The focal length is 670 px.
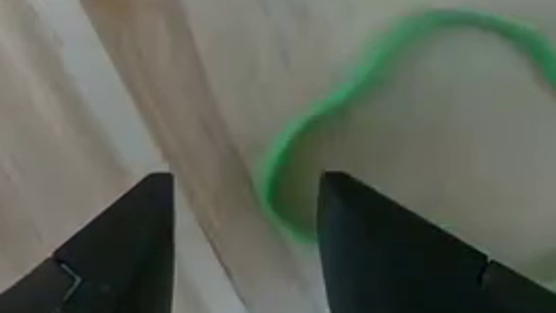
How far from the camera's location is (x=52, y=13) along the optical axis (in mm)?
109

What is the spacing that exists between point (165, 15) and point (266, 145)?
0.095 feet

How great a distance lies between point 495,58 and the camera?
0.403 ft

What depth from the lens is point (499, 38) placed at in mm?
122

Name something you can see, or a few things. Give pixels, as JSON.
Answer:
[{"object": "floppy green rubber band", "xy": [454, 147]}]

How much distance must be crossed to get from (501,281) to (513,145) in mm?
58

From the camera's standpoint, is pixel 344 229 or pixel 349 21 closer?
pixel 344 229

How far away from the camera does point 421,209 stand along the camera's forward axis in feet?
0.414

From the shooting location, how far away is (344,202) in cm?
9.6

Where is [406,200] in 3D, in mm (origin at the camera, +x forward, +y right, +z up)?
(126, 23, -8)

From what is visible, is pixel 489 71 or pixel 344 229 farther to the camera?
pixel 489 71

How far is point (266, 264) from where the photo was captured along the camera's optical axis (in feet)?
0.406

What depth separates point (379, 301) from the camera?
3.31 inches

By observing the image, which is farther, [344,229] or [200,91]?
[200,91]

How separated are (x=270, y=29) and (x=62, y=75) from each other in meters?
0.037

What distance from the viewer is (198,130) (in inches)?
4.61

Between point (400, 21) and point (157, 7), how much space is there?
0.140 ft

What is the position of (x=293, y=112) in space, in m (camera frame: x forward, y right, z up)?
(0.119, 0.002, 0.008)
